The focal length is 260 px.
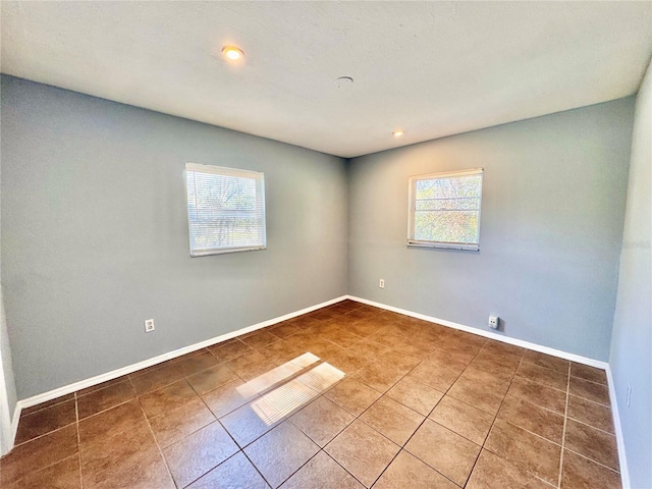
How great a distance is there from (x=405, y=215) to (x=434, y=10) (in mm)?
2582

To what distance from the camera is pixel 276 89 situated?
2.01 meters

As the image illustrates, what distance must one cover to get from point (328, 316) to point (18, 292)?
3.03m

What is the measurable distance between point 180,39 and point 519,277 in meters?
3.52

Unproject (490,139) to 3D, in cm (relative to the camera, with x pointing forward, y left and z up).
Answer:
(289, -184, 118)

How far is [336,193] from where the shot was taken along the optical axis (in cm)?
421

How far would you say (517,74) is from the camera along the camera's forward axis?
1831 millimetres

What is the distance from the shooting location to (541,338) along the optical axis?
2.69 metres

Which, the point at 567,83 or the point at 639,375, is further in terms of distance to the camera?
the point at 567,83

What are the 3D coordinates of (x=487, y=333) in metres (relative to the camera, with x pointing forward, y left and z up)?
(3.04, -1.90, -1.05)

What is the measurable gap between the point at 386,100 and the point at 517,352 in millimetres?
2812

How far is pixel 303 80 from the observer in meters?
1.90

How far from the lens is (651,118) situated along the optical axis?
1.54m

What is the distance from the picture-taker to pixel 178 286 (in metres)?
2.64

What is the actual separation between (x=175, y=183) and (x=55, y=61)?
3.63 feet

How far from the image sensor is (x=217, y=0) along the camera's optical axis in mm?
1189

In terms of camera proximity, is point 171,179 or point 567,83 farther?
point 171,179

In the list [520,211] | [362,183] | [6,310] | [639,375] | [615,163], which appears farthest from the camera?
[362,183]

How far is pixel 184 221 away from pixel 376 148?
2.68 m

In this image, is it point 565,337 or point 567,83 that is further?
point 565,337

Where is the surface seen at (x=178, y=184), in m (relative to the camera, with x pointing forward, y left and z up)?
(2.59, 1.47, 0.60)

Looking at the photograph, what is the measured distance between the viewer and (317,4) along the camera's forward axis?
1.22 meters

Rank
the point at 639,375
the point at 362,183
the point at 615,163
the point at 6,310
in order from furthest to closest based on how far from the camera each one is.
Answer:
the point at 362,183 > the point at 615,163 > the point at 6,310 > the point at 639,375
